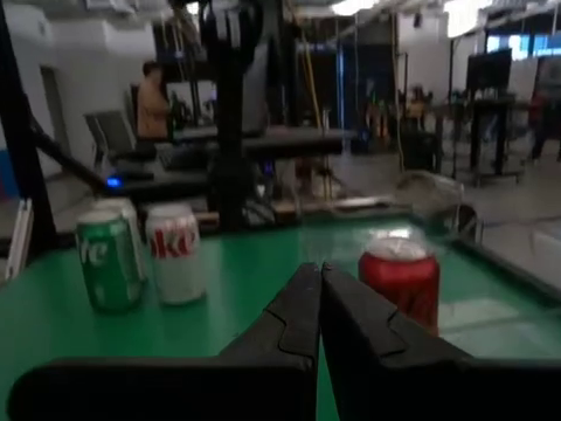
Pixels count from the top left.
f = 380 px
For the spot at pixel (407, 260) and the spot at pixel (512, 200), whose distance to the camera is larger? spot at pixel (512, 200)
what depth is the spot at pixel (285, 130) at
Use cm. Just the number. 140.8
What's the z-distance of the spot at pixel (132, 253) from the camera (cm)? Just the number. 48.7
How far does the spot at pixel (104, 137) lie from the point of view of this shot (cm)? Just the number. 312.9
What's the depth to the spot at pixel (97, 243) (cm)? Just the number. 45.4
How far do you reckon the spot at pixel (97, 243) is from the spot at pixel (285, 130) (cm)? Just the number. 103.9
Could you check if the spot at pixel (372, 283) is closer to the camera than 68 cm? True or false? true
